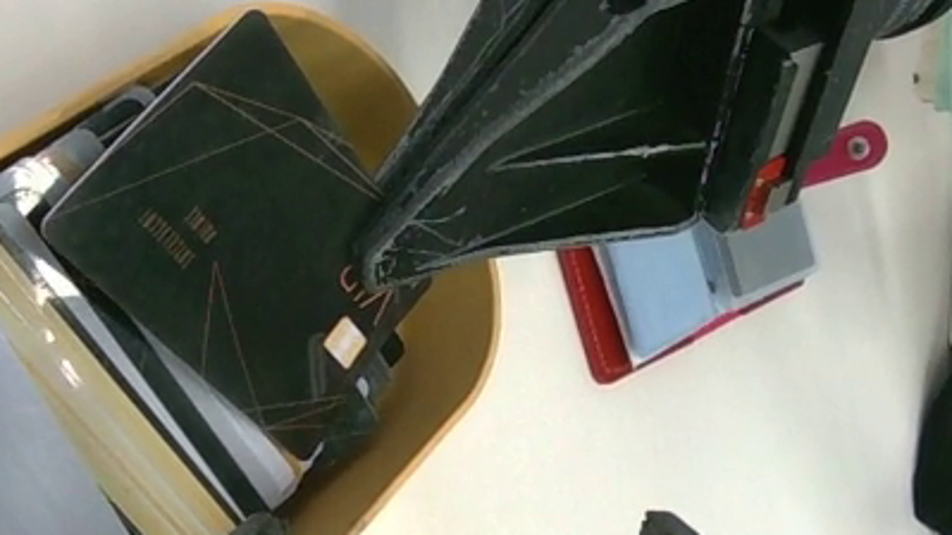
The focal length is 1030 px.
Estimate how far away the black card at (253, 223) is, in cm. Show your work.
Physical size ≈ 7.0 cm
Edges: (138, 119), (383, 340)
Apparent size = √((383 − 138)² + (340 − 119)²) = 330 px
Depth = focal length × physical size ÷ apparent size = 1030 × 7.0 ÷ 330 = 21.8 cm
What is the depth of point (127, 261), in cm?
19.5
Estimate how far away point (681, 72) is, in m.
0.218
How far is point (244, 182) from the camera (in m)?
0.207
